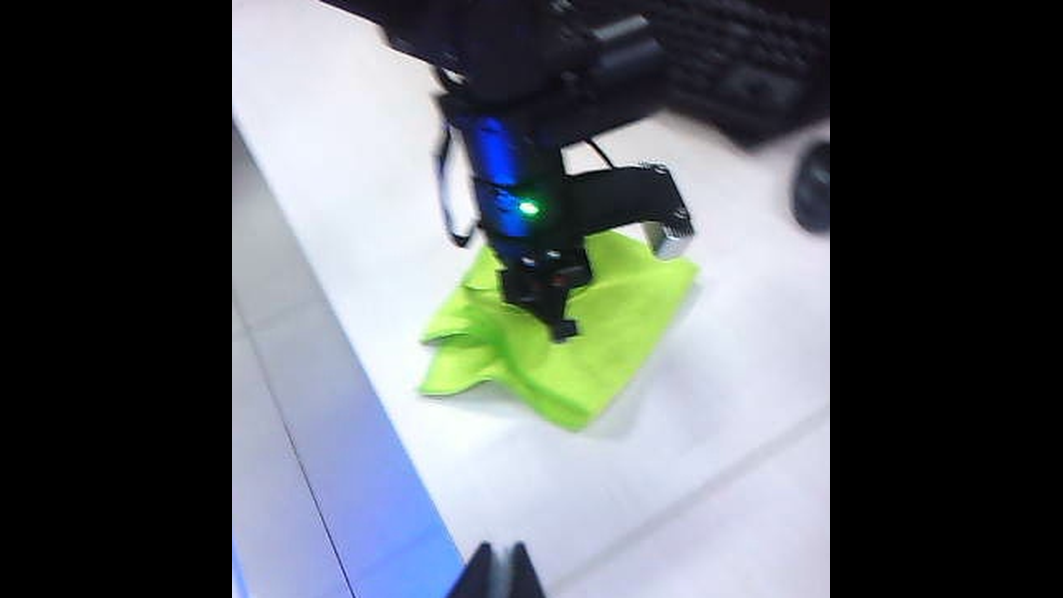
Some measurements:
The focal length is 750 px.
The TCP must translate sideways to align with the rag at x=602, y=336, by 2.4 cm right.
